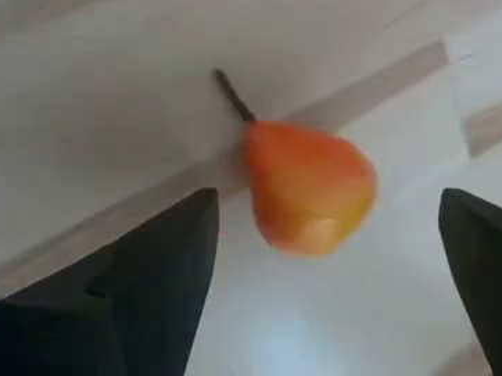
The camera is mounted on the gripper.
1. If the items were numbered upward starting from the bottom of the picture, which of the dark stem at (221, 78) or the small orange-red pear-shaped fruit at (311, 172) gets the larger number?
the dark stem
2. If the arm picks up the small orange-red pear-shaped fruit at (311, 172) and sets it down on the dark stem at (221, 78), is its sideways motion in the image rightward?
no
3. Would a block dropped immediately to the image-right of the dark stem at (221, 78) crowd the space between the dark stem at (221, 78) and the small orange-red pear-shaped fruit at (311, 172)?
yes
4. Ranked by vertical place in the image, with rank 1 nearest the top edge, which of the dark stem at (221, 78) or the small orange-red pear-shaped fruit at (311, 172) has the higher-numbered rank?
the small orange-red pear-shaped fruit
